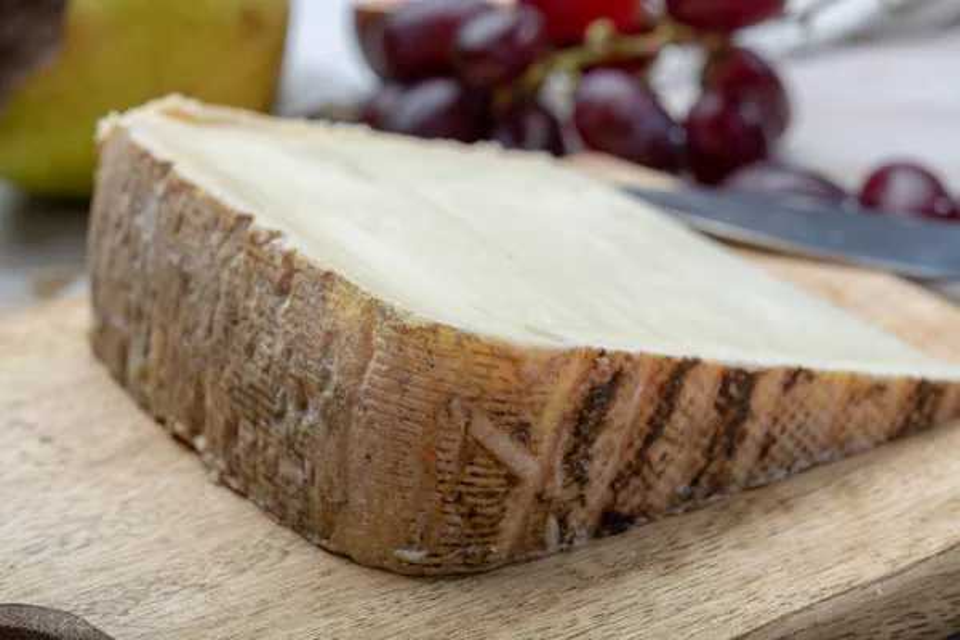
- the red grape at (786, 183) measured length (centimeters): 2.5
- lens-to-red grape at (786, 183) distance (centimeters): 37.6
